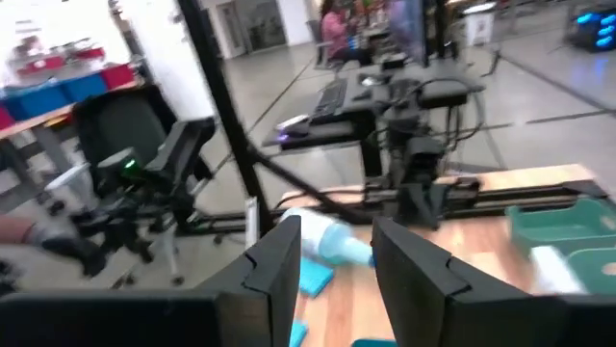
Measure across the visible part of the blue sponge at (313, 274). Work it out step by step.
Actual size: about 6.5 cm
Edge pixels: (306, 293), (318, 264)
Size in the image = sqrt((318 - 306)^2 + (293 - 264)^2) = 31 px
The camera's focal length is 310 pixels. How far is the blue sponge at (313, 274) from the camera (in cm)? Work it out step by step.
Depth = focal length * actual size / size in the image = 310 * 6.5 / 31 = 65.0 cm
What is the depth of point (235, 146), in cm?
68.8
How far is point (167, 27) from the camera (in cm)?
385.5
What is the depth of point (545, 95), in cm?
307.2
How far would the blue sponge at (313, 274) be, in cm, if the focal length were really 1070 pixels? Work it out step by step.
Depth = focal length * actual size / size in the image = 1070 * 6.5 / 31 = 224.4 cm
